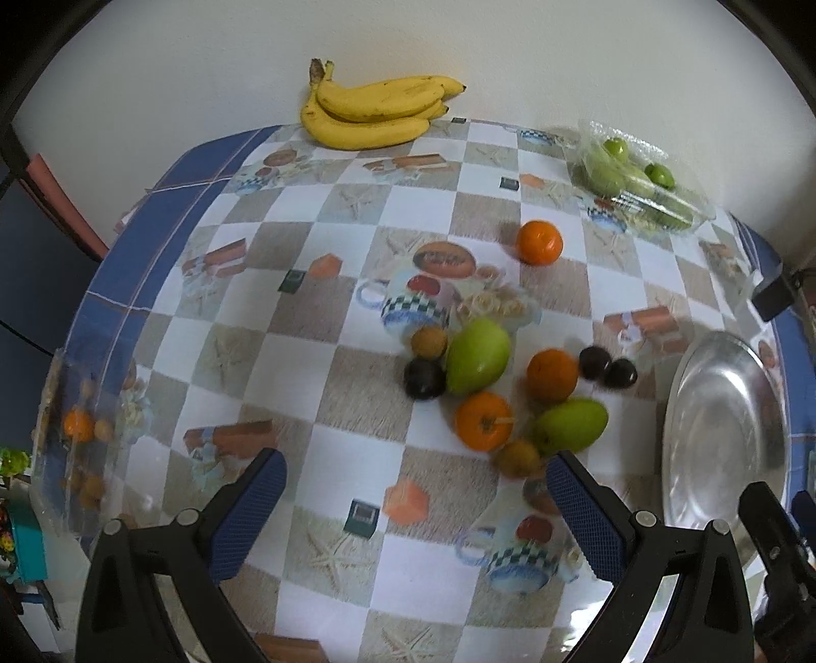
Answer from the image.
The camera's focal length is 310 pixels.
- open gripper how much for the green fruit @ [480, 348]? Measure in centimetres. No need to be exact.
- 4 centimeters
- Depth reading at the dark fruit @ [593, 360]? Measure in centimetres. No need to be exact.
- 20 centimeters
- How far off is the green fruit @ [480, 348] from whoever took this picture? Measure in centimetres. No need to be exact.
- 19 centimeters
